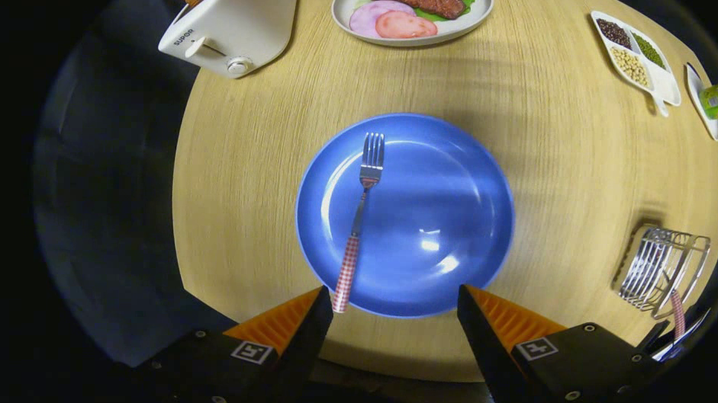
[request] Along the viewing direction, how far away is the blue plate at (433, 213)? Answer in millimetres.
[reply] About 219 mm
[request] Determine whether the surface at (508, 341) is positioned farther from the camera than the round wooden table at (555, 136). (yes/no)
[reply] No
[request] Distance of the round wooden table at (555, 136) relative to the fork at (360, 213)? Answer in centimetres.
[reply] About 21.0 cm
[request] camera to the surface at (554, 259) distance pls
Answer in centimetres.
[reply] About 18.2 cm
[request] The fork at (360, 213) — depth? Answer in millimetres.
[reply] About 234 mm
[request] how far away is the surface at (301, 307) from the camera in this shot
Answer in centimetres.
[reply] About 12.4 cm
